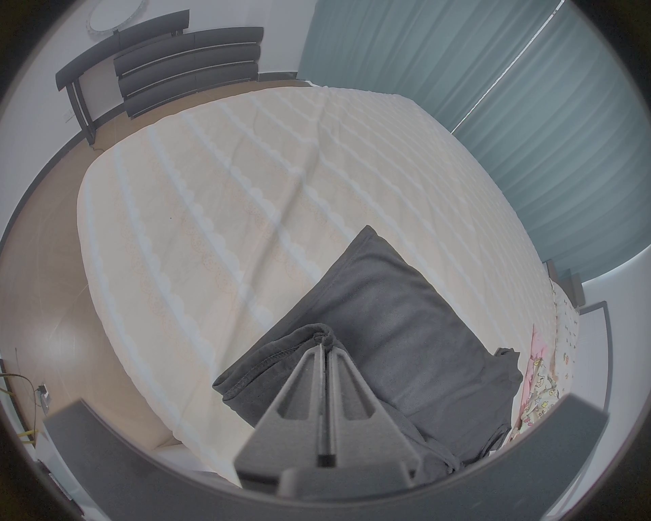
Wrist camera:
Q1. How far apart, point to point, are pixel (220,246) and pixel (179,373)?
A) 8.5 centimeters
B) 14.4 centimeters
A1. B) 14.4 centimeters

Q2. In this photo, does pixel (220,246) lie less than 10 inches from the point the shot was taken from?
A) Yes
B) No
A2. A) Yes

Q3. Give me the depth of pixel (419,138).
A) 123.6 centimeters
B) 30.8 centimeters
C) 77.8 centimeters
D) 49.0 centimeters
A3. D) 49.0 centimeters

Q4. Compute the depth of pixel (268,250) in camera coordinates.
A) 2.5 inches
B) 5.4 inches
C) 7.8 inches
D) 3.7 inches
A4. C) 7.8 inches

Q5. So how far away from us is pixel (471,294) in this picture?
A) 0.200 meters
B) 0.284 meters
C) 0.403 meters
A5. B) 0.284 meters

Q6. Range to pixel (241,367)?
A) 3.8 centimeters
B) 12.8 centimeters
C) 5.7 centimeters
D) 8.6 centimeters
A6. B) 12.8 centimeters

